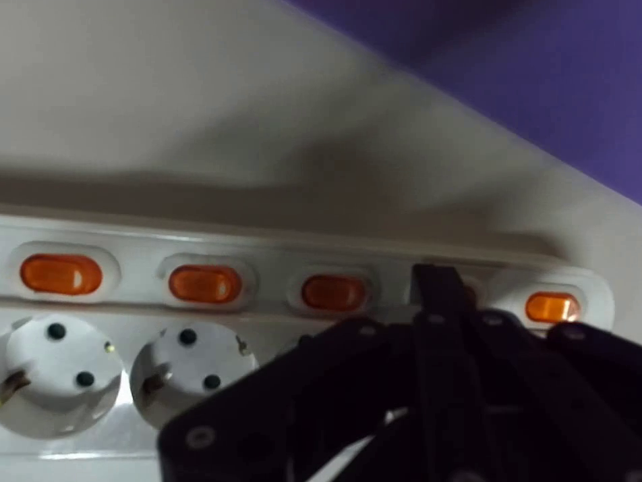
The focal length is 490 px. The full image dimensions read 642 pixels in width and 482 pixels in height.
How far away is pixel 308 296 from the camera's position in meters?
0.17

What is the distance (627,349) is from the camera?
11.1cm

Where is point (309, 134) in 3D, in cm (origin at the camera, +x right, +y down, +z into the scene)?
(-0.4, -4.2, 19.4)

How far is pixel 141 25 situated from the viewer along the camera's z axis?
0.18 m

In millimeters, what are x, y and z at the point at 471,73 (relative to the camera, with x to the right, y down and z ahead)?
(62, -69, 201)

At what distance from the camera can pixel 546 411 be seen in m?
0.09

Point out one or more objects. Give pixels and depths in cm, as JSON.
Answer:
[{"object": "end switch", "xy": [552, 307], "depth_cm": 18.2}]

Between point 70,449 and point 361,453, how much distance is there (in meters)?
0.12

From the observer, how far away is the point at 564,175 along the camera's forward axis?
0.709 ft

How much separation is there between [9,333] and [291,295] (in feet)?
0.29

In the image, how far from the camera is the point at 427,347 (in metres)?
0.11

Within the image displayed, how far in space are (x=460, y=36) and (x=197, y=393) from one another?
170mm

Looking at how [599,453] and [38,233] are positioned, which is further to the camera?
[38,233]

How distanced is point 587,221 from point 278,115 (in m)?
0.15

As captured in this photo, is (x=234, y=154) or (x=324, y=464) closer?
(x=324, y=464)

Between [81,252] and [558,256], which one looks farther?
[558,256]

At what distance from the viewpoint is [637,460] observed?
2.77 inches

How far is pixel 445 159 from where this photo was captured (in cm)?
20.5
